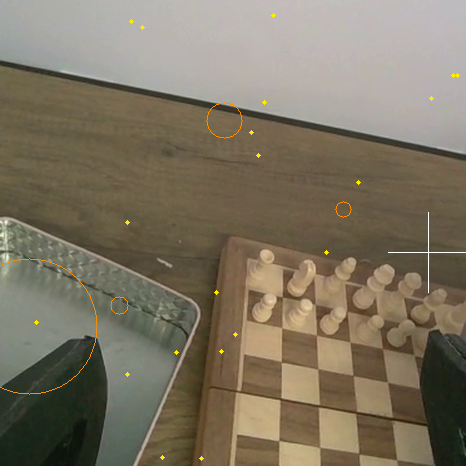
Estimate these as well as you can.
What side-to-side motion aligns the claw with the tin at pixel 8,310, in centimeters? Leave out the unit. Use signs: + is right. -19.3
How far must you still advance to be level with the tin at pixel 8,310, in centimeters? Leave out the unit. 22.4
